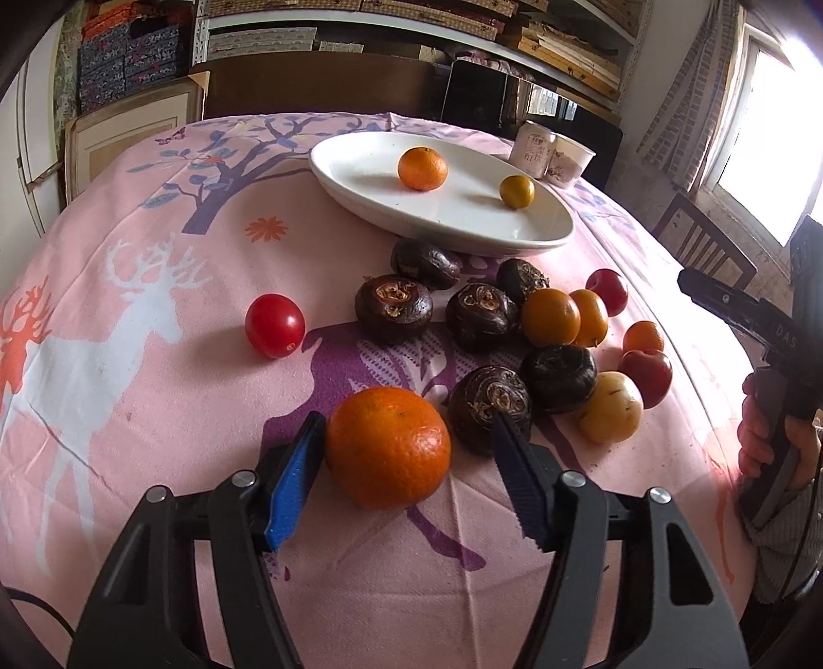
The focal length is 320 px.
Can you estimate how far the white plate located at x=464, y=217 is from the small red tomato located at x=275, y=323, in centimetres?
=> 20 cm
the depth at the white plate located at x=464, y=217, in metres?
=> 0.26 m
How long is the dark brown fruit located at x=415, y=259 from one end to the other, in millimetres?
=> 41 mm
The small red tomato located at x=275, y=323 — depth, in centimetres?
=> 13 cm
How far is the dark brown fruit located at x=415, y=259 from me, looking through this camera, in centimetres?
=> 17 cm
